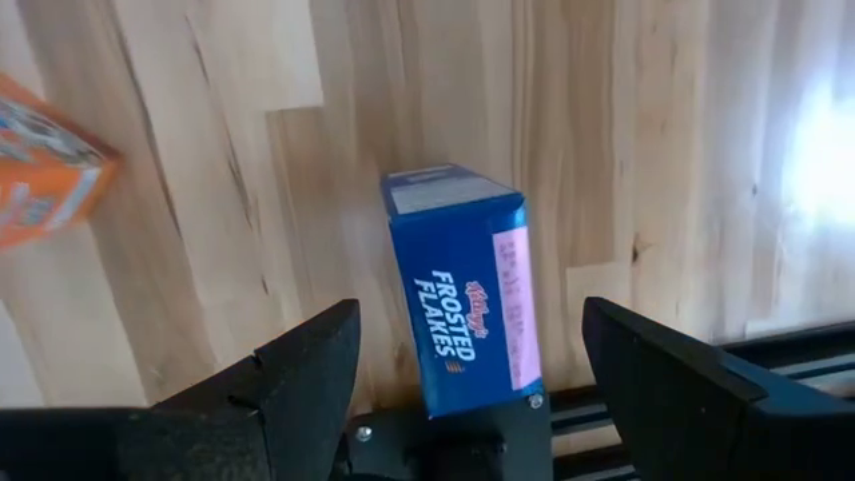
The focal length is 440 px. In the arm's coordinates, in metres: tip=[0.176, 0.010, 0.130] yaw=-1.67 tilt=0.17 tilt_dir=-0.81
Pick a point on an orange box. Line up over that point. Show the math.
Orange box: at (58, 165)
Where the gripper would land: (462, 284)
Gap right in the picture ≈ -0.158 m
Gap up in the picture ≈ 0.033 m
Picture right, in the arm's axes = (cos(yaw), sin(yaw)) = (cos(-1.67), sin(-1.67)) = (-0.099, -0.995)
Picture up, in the arm's axes = (-sin(yaw), cos(yaw)) = (0.995, -0.099)
Move = gap right · picture right + gap up · picture up = -0.158 · (-0.099, -0.995) + 0.033 · (0.995, -0.099) = (0.048, 0.154) m
New position = tip + move = (0.176, 0.010) + (0.048, 0.154) = (0.224, 0.164) m
Length of the move = √(0.048² + 0.154²) = 0.161 m
Lined up to begin with (within 0.02 m)? 0.161 ≥ 0.02, so no
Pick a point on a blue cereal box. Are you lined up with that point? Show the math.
Blue cereal box: at (458, 229)
Where the gripper would land: (462, 284)
Gap right in the picture ≈ -0.001 m
Gap up in the picture ≈ 0.017 m
Picture right, in the arm's axes = (cos(yaw), sin(yaw)) = (cos(-1.67), sin(-1.67)) = (-0.099, -0.995)
Picture up, in the arm's axes = (-sin(yaw), cos(yaw)) = (0.995, -0.099)
Move = gap right · picture right + gap up · picture up = -0.001 · (-0.099, -0.995) + 0.017 · (0.995, -0.099) = (0.017, -0.001) m
New position = tip + move = (0.176, 0.010) + (0.017, -0.001) = (0.193, 0.009) m
Length of the move = √(0.017² + (-0.001)²) = 0.017 m
Lined up (within 0.02 m)? 0.017 < 0.02, so yes
